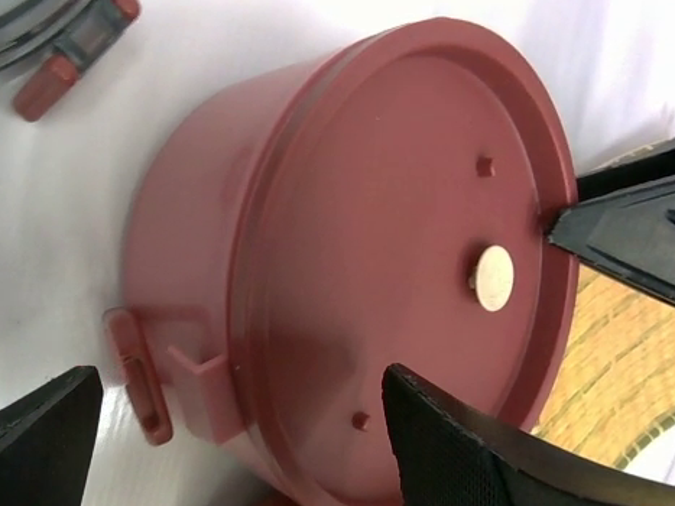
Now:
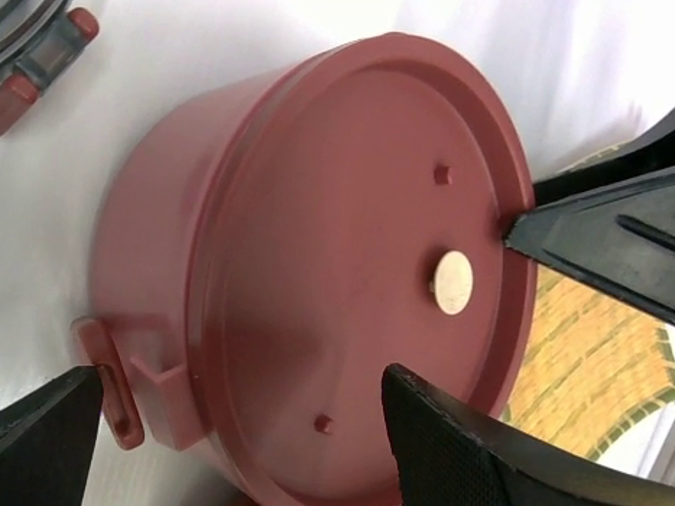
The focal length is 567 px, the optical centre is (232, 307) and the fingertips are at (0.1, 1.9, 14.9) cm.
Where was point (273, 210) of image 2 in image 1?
[317, 197]
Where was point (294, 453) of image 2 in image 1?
[333, 450]
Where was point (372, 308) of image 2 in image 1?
[412, 301]
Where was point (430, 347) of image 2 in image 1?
[469, 345]
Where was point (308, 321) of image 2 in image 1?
[348, 315]
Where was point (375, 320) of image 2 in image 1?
[414, 313]
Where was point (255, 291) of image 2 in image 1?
[297, 280]
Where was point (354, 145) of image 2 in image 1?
[399, 132]
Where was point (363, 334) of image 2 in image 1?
[402, 328]
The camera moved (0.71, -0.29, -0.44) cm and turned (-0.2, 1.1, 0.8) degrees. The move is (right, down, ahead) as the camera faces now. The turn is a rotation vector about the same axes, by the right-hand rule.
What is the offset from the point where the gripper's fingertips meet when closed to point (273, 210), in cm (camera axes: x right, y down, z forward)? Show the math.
Match in image 1: (317, 197)
Lens distortion: small
Corrected for the turn = (317, 197) rotated by (0.2, -1.1, -0.8) degrees = (304, 194)
Shift in x = 304 − 273 = 31 px
Pixels from centre = 304 − 232 = 72 px
Depth = (focal length × move right − pixels from centre × move ahead) ÷ shift = (567 × 0.71 − 72 × (-0.44)) ÷ 31 = (402.57 − (-31.68)) ÷ 31 = 434.25 ÷ 31 = 14.0 cm
Right of the camera = (x − centre x) × depth ÷ focal length = (273 − 232) × 14.0 ÷ 567 = 1.0 cm
Down from the camera = (y − centre y) × depth ÷ focal length = (210 − 307) × 14.0 ÷ 567 = -2.4 cm
From the fingertips = (right, down, depth) − fingertips = (1.0, -2.4, 14.0) − (0.1, 1.9, 14.9) = (0.9, -4.3, -0.9) cm
If I closed now, would that point be between the fingertips? no
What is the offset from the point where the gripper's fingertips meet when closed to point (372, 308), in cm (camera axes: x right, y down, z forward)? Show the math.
Match in image 1: (412, 301)
Lens distortion: small
Corrected for the turn = (412, 301) rotated by (0.2, -1.1, -0.8) degrees = (400, 297)
Shift in x = 400 − 372 = 28 px
Pixels from centre = 400 − 232 = 168 px
Depth = (focal length × move right − pixels from centre × move ahead) ÷ shift = (567 × 0.71 − 168 × (-0.44)) ÷ 28 = (402.57 − (-73.92)) ÷ 28 = 476.49 ÷ 28 = 17.0 cm
Right of the camera = (x − centre x) × depth ÷ focal length = (372 − 232) × 17.0 ÷ 567 = 4.2 cm
Down from the camera = (y − centre y) × depth ÷ focal length = (308 − 307) × 17.0 ÷ 567 = 0.0 cm
From the fingertips = (right, down, depth) − fingertips = (4.2, 0.0, 17.0) − (0.1, 1.9, 14.9) = (4.1, -1.9, 2.1) cm
If I closed now, would that point be between the fingertips? no
